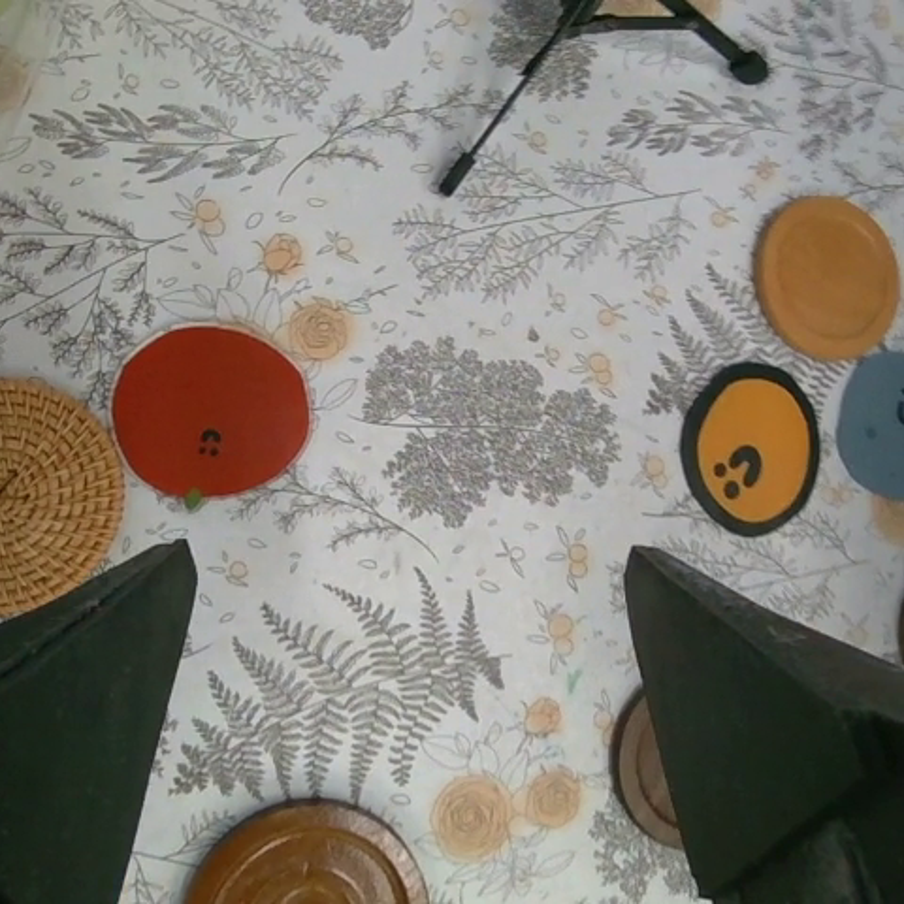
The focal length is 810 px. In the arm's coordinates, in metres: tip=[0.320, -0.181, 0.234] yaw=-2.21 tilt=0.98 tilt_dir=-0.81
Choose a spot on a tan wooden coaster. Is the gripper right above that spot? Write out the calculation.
Tan wooden coaster: at (311, 852)
Going straight down, the gripper lands at: (293, 546)
Gap right in the image ≈ 0.008 m
Gap up in the image ≈ -0.133 m
Image right, in the arm's axes = (cos(yaw), sin(yaw)) = (cos(-2.21), sin(-2.21)) = (-0.597, -0.803)
Image up, in the arm's axes = (-sin(yaw), cos(yaw)) = (0.803, -0.597)
Move = gap right × image right + gap up × image up = 0.008 × (-0.597, -0.803) + (-0.133) × (0.803, -0.597) = (-0.112, 0.073) m
New position = tip + move = (0.320, -0.181) + (-0.112, 0.073) = (0.208, -0.108) m
Length of the move = √((-0.112)² + 0.073²) = 0.134 m
Lined up (within 0.02 m)? 0.134 ≥ 0.02, so no
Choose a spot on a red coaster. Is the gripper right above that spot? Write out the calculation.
Red coaster: at (211, 394)
Going straight down, the gripper lands at: (293, 546)
Gap right in the image ≈ -0.037 m
Gap up in the image ≈ 0.067 m
Image right, in the arm's axes = (cos(yaw), sin(yaw)) = (cos(-2.21), sin(-2.21)) = (-0.597, -0.803)
Image up, in the arm's axes = (-sin(yaw), cos(yaw)) = (0.803, -0.597)
Move = gap right × image right + gap up × image up = -0.037 × (-0.597, -0.803) + 0.067 × (0.803, -0.597) = (0.076, -0.010) m
New position = tip + move = (0.320, -0.181) + (0.076, -0.010) = (0.396, -0.191) m
Length of the move = √(0.076² + (-0.010)²) = 0.077 m
Lined up (within 0.02 m)? 0.077 ≥ 0.02, so no
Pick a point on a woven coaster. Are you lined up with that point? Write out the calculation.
Woven coaster: at (0, 481)
Going straight down, the gripper lands at: (293, 546)
Gap right in the image ≈ -0.123 m
Gap up in the image ≈ 0.027 m
Image right, in the arm's axes = (cos(yaw), sin(yaw)) = (cos(-2.21), sin(-2.21)) = (-0.597, -0.803)
Image up, in the arm's axes = (-sin(yaw), cos(yaw)) = (0.803, -0.597)
Move = gap right × image right + gap up × image up = -0.123 × (-0.597, -0.803) + 0.027 × (0.803, -0.597) = (0.095, 0.083) m
New position = tip + move = (0.320, -0.181) + (0.095, 0.083) = (0.415, -0.098) m
Length of the move = √(0.095² + 0.083²) = 0.126 m
Lined up (within 0.02 m)? 0.126 ≥ 0.02, so no
